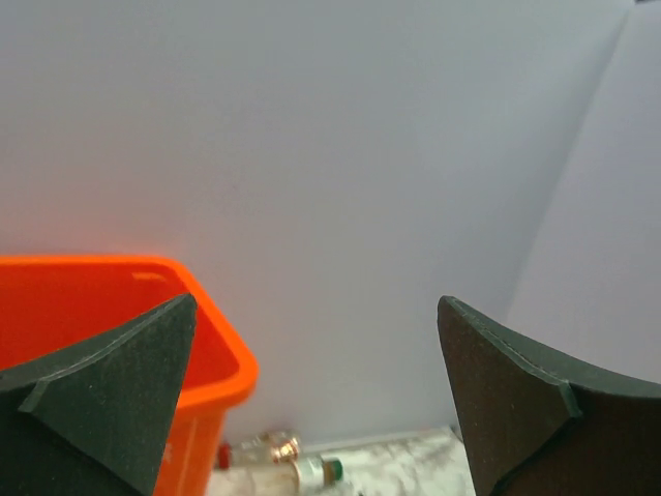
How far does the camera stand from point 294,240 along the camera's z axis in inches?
24.70

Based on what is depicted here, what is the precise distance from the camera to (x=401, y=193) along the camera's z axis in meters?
0.666

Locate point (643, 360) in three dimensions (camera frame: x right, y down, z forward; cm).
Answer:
(51.1, 18.4, 64.6)

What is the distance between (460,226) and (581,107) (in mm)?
315

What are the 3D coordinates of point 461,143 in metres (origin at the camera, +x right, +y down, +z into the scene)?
(0.218, -0.173, 0.671)

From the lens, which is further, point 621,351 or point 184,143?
point 621,351

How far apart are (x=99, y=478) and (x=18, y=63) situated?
49.7cm

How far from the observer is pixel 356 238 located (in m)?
0.667

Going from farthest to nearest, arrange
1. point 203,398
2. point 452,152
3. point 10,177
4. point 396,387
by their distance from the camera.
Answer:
point 396,387
point 452,152
point 10,177
point 203,398

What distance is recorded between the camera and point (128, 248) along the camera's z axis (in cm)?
54.3

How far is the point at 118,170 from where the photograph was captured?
502 mm

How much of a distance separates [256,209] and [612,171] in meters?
0.629

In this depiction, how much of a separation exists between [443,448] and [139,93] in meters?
0.886

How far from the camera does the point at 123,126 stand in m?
0.485

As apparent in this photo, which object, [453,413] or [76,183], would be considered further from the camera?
[453,413]

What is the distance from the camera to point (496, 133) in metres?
0.689

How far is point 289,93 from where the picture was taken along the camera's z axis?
0.540 m

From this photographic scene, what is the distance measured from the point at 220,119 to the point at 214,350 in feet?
0.947

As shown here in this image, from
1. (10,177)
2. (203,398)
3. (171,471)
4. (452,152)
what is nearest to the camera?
(203,398)

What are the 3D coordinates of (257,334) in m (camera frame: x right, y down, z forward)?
(-0.121, 0.143, 0.667)

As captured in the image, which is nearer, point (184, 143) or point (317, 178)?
point (184, 143)

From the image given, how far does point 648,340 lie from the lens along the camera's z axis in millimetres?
644

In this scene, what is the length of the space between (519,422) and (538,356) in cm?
1.5
